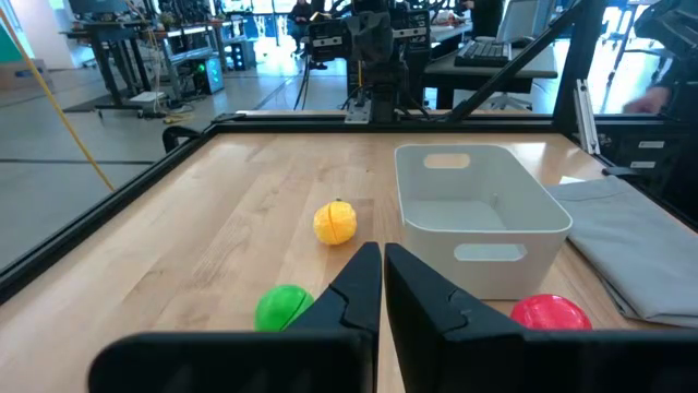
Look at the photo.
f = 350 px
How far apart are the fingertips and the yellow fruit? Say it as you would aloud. twenty-seven centimetres
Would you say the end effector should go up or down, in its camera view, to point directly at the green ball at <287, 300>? down
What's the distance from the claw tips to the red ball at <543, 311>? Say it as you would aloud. twenty-one centimetres
